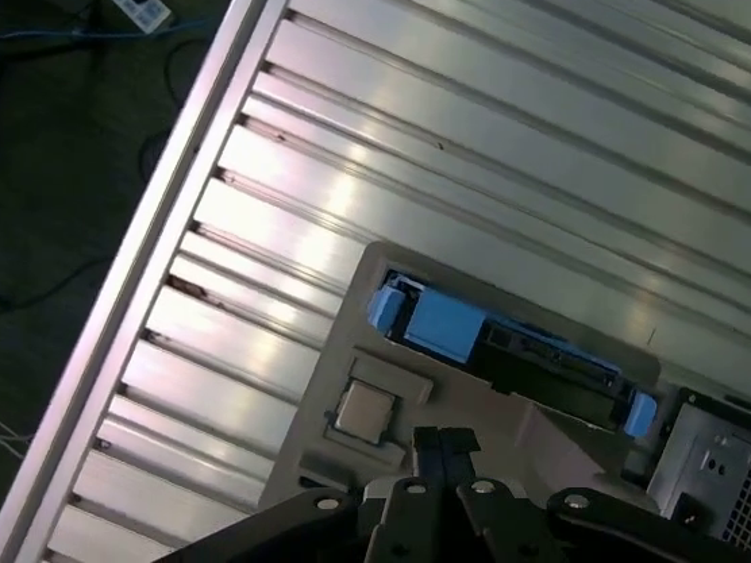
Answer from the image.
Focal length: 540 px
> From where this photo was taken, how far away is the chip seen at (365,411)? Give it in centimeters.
34.6 centimeters
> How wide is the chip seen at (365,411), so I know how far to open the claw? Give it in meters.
0.032 meters
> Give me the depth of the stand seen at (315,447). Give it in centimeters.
35.0 centimeters
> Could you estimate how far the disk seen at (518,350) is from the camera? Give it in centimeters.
21.1 centimeters
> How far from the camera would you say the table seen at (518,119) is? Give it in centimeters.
37.4 centimeters
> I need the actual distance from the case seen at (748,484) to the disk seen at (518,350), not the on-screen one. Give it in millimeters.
199 millimeters
